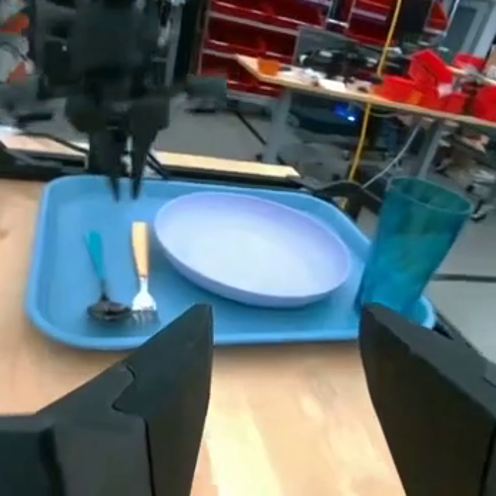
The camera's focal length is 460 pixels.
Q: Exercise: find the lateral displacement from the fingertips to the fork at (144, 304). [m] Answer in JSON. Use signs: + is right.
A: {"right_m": -0.106}
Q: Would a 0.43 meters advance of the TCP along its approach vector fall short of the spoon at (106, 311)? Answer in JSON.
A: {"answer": false}
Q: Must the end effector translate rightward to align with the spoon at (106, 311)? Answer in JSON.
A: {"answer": false}
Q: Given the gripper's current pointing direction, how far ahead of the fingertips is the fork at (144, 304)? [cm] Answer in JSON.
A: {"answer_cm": 30.7}
